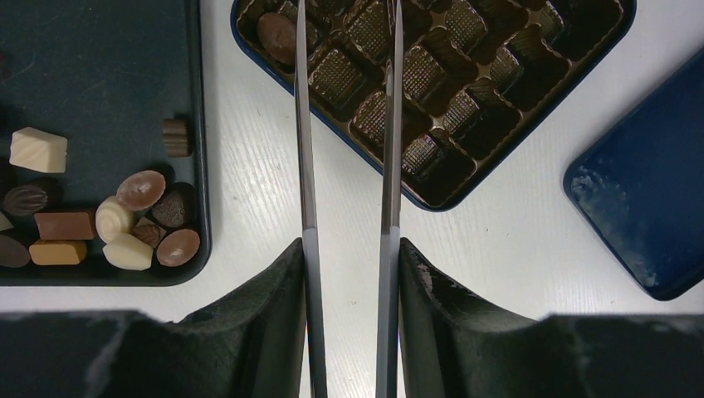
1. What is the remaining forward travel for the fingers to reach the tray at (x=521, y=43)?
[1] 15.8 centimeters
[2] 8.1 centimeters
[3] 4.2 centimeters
1
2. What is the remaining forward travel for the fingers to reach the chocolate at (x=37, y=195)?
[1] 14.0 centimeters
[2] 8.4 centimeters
2
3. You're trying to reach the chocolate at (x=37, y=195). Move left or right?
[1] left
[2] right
1
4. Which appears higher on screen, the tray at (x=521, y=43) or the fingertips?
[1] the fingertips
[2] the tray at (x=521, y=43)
2
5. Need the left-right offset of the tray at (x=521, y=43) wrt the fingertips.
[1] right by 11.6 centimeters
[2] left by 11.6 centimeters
1
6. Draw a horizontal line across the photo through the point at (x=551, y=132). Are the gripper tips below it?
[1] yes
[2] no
1
